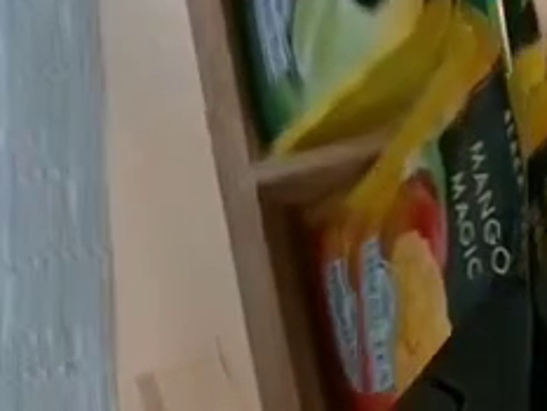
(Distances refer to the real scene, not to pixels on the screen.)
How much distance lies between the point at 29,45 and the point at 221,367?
0.111m

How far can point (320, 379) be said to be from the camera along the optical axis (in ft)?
0.568

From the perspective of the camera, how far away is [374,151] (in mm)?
168

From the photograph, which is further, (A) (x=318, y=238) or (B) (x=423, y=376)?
(A) (x=318, y=238)

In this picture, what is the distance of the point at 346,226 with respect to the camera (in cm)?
17.1

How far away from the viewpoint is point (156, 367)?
221 mm

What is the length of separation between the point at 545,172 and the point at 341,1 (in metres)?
0.057

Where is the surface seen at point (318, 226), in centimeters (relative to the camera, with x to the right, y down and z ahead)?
(1.1, 0.5, 17.9)

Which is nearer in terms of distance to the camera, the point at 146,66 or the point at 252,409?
the point at 252,409

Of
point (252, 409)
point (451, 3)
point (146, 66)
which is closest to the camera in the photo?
point (451, 3)

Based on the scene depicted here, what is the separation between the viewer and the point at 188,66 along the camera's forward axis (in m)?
0.234

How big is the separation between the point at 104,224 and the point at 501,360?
17.1 centimetres

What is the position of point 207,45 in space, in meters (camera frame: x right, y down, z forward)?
(-0.014, -0.037, 0.185)

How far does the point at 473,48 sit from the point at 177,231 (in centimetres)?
11.0

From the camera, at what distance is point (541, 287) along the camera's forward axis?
0.097m

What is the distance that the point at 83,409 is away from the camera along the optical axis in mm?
223

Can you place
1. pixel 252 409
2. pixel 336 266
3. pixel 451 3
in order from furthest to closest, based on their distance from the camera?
pixel 252 409 > pixel 336 266 > pixel 451 3

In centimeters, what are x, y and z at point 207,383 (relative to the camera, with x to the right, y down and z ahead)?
(-1.6, 4.8, 21.7)

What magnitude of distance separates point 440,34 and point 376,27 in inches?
0.53

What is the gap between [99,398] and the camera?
0.222 m

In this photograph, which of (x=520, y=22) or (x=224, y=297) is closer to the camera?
(x=520, y=22)

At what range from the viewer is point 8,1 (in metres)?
0.250

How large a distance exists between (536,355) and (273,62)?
0.379 feet
